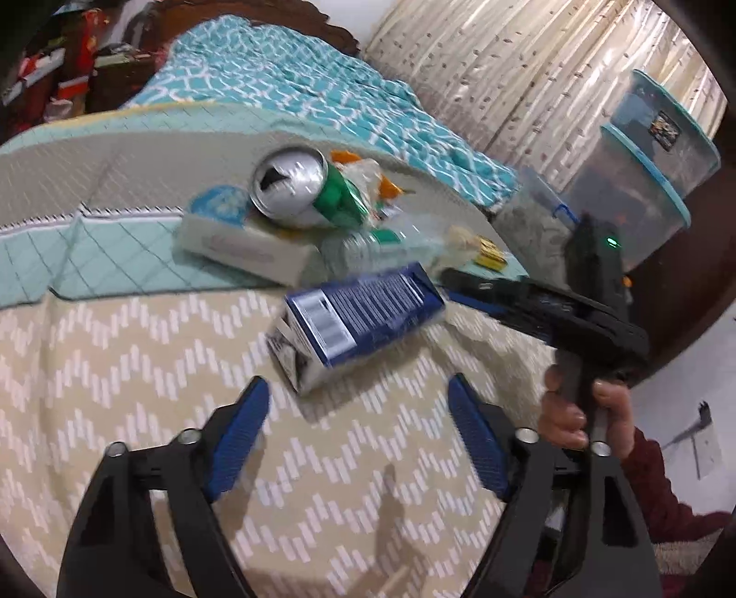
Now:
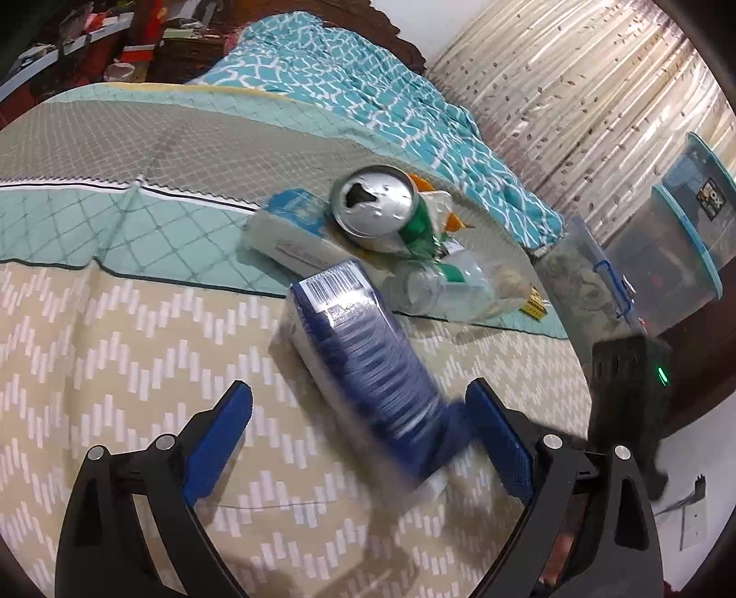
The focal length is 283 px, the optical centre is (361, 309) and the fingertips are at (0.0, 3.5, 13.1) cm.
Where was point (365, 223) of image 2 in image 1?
[281, 204]
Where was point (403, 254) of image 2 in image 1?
[324, 225]
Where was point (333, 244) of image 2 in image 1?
[255, 231]
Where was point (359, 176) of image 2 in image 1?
[272, 160]
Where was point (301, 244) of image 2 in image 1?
[224, 237]
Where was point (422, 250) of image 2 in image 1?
[346, 219]
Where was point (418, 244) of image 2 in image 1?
[339, 213]
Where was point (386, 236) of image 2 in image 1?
[303, 212]
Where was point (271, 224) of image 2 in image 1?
[195, 224]
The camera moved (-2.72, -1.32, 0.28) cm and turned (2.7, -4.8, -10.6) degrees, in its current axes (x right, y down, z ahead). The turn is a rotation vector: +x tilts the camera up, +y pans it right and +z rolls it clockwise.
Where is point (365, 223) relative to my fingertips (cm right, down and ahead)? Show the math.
Match in image 1: (281, 204)
Lens distortion: too large to triangulate
Depth by eye ≈ 17.4 cm
Right of the camera = (x - centre x) * depth / focal length = (365 - 361) * 17.4 / 283 = 0.2 cm
Down from the camera = (y - centre y) * depth / focal length = (223 - 309) * 17.4 / 283 = -5.3 cm
From the fingertips = (right, down, depth) - fingertips = (0.2, -5.3, 17.4) - (0.0, 3.5, 13.1) = (0.2, -8.8, 4.3) cm
Between the fingers? no
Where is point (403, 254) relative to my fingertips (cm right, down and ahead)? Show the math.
Match in image 1: (324, 225)
Lens distortion: small
Without the rotation = (324, 225) rotated by (-2.7, 4.8, 10.6) degrees = (363, 237)
Parallax in x = 363 - 403 = -40 px
Pixels from centre = 363 - 361 = 2 px
Depth = (focal length * move right - pixels from centre * move ahead) / parallax = (283 * (-2.72) - 2 * 0.28) / (-40) = (-769.76 - 0.56) / (-40) = -770.32 / (-40) = 19.3 cm
Right of the camera = (x - centre x) * depth / focal length = (403 - 361) * 19.3 / 283 = 2.9 cm
Down from the camera = (y - centre y) * depth / focal length = (254 - 309) * 19.3 / 283 = -3.8 cm
From the fingertips = (right, down, depth) - fingertips = (2.9, -3.8, 19.3) - (0.0, 3.5, 13.1) = (2.9, -7.3, 6.2) cm
Between the fingers? no
